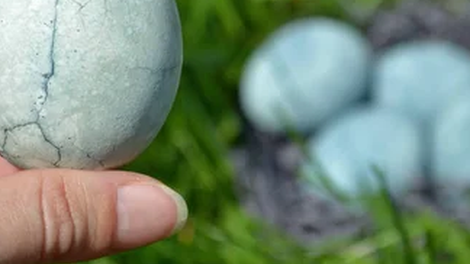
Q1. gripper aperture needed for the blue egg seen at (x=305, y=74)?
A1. 4.9 cm

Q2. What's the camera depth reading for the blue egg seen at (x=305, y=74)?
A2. 53.6 cm

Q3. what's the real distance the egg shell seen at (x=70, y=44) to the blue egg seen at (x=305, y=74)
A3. 18.3 cm

